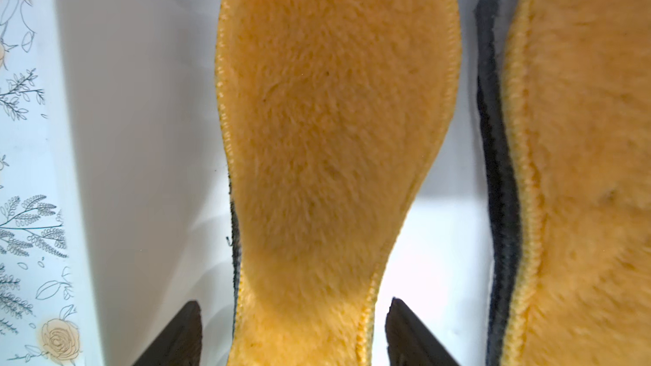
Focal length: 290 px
Query: State the up/down offset of the insole at (335, 91) from the gripper's pointing line in the end effector's frame. In meters, please. No need to be exact.
Result: up by 0.06 m
Query: does the gripper need to shift left to line up with the insole at (335, 91)
(yes/no)
Result: no
Query: Please estimate how far the insole at (335, 91) lies ahead of the gripper tips along its pointing axis. In meters, please. No need to be exact.
Result: 0.03 m
